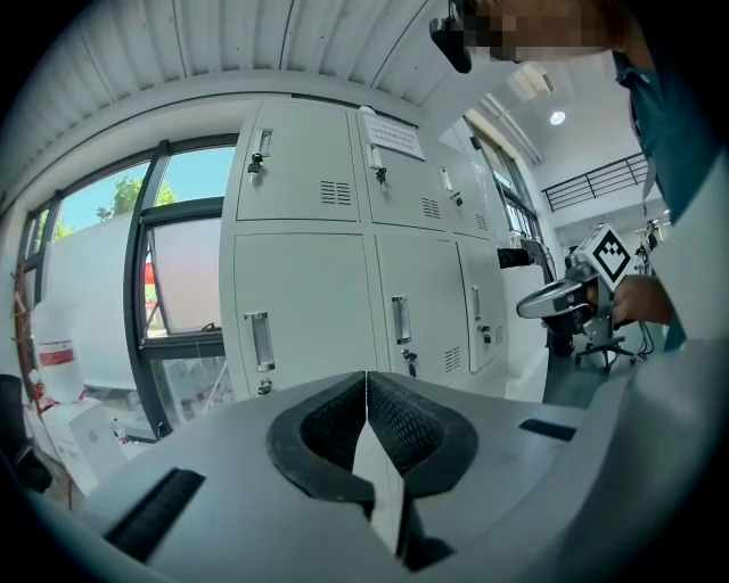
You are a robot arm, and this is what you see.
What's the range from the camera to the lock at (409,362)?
About 0.386 m
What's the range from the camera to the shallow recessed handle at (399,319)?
About 0.393 m
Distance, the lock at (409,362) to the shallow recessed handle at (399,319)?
About 0.109 m
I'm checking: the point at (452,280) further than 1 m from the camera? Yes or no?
No
